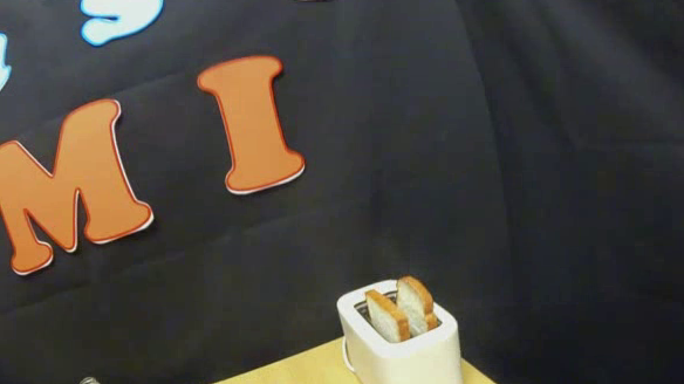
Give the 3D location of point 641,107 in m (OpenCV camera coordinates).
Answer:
(0.514, -0.206, 0.496)

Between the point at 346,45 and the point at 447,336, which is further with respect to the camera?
the point at 346,45

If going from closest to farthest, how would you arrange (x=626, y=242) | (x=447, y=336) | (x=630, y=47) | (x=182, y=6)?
(x=447, y=336)
(x=630, y=47)
(x=626, y=242)
(x=182, y=6)

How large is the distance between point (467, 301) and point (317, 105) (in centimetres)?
64.3

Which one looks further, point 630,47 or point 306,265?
point 306,265

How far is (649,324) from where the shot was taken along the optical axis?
506mm

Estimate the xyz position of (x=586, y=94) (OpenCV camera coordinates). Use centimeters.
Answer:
(45.6, -24.0, 59.4)

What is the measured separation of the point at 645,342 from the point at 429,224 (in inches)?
22.43

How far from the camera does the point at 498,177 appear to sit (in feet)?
2.89

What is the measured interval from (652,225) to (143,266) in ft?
3.17

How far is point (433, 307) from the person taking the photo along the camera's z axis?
1.553 feet

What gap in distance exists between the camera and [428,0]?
79.7 cm

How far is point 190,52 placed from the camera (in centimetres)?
66.0

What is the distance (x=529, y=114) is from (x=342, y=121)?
15.82 inches

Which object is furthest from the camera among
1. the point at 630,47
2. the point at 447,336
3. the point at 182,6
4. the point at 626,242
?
the point at 182,6

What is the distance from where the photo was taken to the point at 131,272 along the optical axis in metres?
0.65

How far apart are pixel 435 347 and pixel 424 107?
0.59 m

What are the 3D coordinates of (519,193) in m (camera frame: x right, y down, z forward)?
(0.411, -0.010, 0.813)

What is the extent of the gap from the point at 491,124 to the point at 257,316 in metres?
0.74

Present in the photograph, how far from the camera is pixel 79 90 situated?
586 mm

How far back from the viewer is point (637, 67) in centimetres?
48.0

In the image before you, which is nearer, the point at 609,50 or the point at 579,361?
the point at 609,50

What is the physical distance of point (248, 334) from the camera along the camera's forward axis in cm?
72.7
